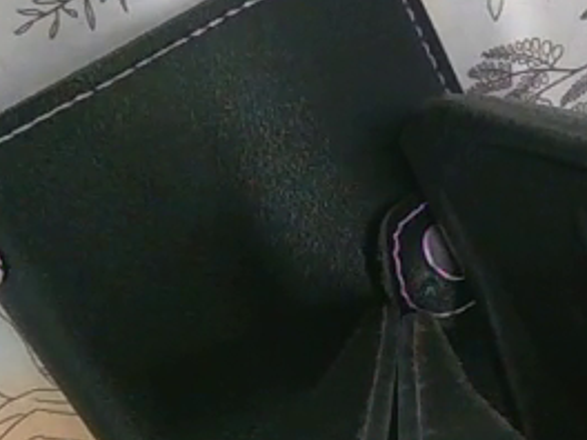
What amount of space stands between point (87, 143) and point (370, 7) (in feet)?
0.157

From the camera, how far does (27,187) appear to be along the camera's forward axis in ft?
0.452

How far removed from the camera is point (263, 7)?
14.5 centimetres

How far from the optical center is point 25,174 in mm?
137

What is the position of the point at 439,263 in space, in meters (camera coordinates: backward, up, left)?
(-0.155, -0.007, -0.024)

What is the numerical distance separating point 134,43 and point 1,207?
3.0 centimetres

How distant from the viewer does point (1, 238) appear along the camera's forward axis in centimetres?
13.9

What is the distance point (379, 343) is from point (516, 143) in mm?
33

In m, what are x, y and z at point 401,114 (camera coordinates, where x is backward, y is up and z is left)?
(-0.153, 0.017, -0.018)

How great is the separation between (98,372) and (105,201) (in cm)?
2.5

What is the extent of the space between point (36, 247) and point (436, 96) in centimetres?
6.5

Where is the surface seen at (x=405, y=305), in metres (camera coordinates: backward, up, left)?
(-0.154, -0.014, -0.019)

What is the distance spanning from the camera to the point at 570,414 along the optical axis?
0.131 meters

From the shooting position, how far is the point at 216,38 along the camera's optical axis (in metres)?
0.143

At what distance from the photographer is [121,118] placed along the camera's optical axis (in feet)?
0.459

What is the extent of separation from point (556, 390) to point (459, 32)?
0.215ft

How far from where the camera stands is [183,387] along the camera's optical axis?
14.8 cm

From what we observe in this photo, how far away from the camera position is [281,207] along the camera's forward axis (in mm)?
148
